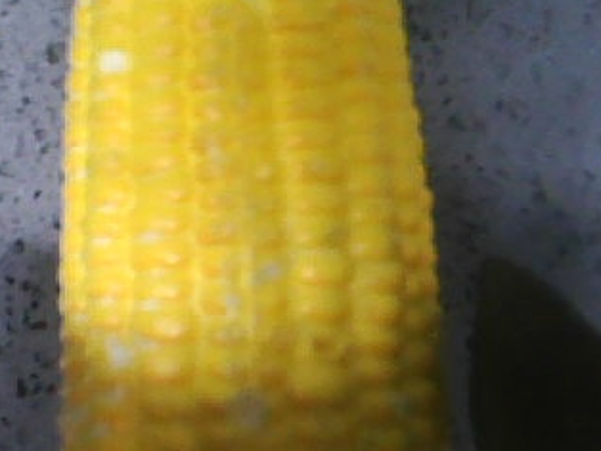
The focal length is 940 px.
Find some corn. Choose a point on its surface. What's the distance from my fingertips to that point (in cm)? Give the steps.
Where the fingertips would meet: pixel (213, 367), depth ≈ 11.7 cm
Corn: pixel (257, 442), depth ≈ 10.4 cm
Forward = object depth - fingertip depth = 10.4 - 11.7 = -1.3 cm
Right of the fingertips ≈ 0.5 cm
Down from the fingertips ≈ 0.5 cm
Distance = √(forward² + right² + down²) = √((-1.3)² + 0.5² + 0.5²) = 1.5 cm
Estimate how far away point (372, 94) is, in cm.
11.7
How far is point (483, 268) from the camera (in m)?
0.156
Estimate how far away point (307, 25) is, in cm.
11.6
